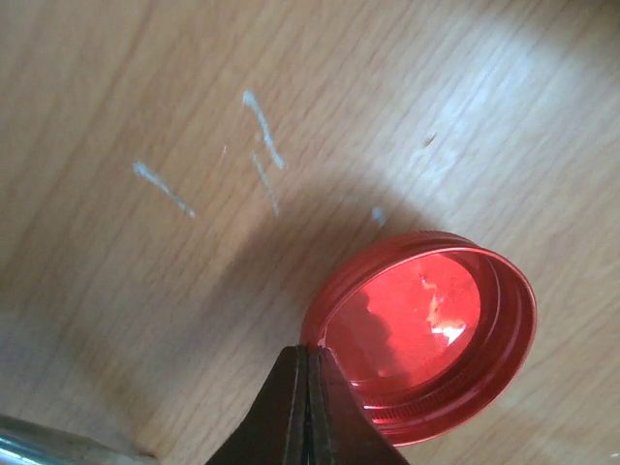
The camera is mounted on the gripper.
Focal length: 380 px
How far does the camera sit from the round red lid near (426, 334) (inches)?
4.5
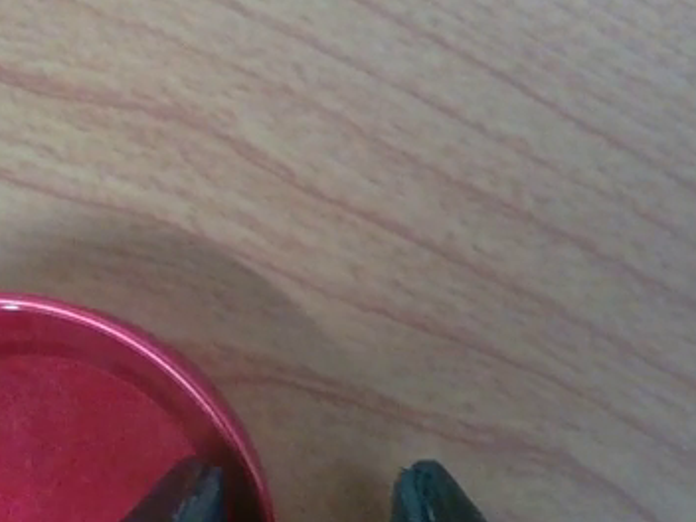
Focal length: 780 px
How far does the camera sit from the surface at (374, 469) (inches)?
4.0
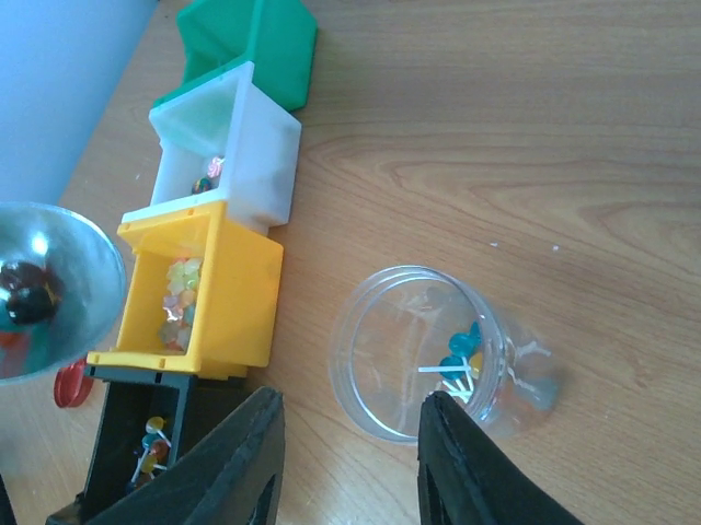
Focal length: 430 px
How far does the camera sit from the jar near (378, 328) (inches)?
11.5
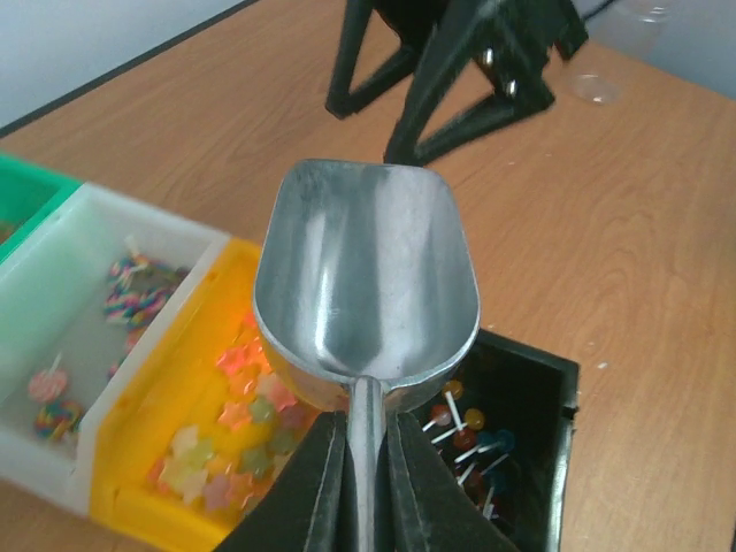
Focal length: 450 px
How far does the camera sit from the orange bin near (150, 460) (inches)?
11.0
